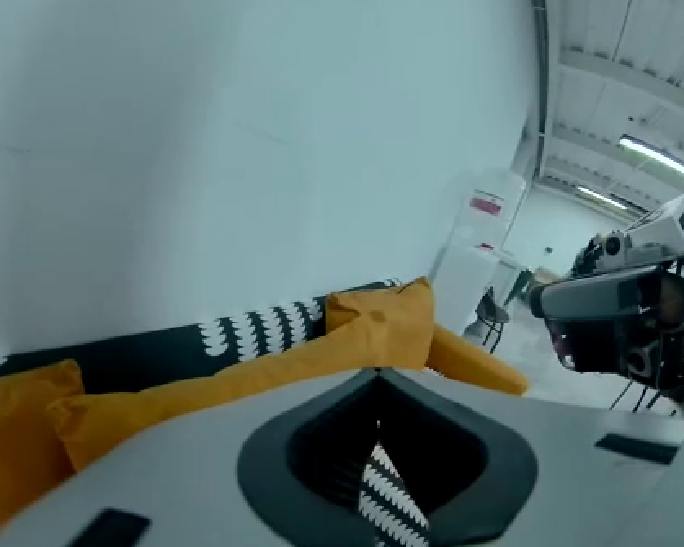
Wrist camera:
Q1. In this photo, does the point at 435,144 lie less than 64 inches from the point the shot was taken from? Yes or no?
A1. yes

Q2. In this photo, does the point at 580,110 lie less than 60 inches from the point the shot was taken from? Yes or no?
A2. no

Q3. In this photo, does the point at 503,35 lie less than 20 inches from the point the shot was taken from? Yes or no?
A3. no

